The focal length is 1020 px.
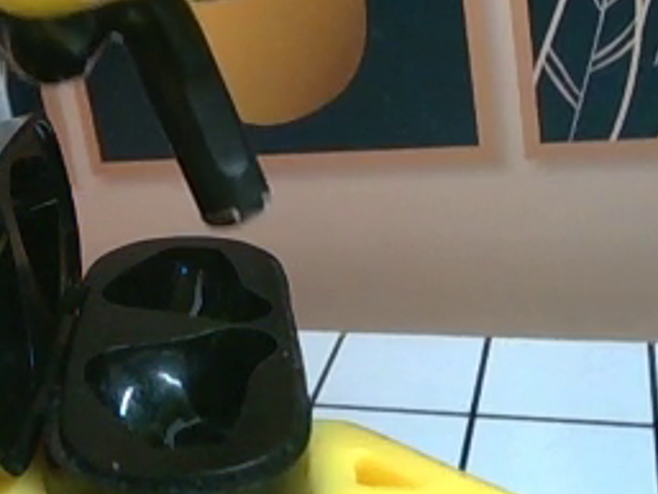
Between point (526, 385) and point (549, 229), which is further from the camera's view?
point (549, 229)

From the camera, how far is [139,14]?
0.078 metres

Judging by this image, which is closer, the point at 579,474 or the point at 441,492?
the point at 441,492

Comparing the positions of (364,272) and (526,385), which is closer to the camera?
(526,385)

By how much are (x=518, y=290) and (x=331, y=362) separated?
0.526 feet

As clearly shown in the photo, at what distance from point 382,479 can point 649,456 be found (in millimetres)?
541

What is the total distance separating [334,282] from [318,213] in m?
0.058

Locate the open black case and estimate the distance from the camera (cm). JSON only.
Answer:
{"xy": [175, 385], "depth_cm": 8.5}

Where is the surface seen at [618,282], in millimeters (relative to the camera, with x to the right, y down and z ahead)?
(201, 22, 765)

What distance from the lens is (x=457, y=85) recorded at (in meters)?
0.735

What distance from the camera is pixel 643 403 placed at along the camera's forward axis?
2.087 feet

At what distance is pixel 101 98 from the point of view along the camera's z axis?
810 mm

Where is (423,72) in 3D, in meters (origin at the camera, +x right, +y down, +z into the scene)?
(0.067, -0.126, 0.737)

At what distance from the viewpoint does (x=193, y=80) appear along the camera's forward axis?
0.079 meters

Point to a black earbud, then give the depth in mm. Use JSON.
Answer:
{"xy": [180, 103], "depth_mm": 79}

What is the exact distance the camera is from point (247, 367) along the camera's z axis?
0.088 m

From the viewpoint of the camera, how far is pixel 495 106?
0.735m

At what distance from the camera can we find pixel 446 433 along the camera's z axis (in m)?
0.627

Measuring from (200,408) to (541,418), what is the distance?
569mm
